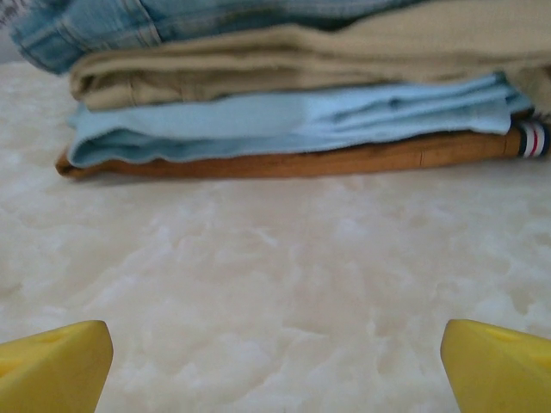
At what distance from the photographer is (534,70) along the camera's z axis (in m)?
0.174

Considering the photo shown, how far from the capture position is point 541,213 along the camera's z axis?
0.203 meters

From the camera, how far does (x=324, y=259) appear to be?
7.43 inches

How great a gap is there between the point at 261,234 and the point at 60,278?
0.116 meters

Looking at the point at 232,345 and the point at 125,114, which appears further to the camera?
the point at 125,114

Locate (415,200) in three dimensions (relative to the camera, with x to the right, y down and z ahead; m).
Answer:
(0.089, -0.006, 0.216)

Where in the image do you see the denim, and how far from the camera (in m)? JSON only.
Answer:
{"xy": [86, 26], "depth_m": 0.204}

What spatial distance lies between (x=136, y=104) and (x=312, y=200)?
0.436 feet

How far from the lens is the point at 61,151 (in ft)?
0.911

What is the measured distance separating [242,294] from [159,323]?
0.043 metres

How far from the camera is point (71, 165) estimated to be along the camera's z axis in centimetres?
24.1

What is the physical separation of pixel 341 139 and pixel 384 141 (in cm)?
3.3

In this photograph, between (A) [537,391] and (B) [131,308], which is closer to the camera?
(A) [537,391]

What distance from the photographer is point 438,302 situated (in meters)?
0.167

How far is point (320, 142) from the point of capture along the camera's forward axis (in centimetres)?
21.8

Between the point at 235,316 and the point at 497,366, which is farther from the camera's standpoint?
the point at 235,316

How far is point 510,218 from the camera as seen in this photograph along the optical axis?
201 mm

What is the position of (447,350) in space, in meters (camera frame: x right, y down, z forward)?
(0.047, 0.039, 0.093)
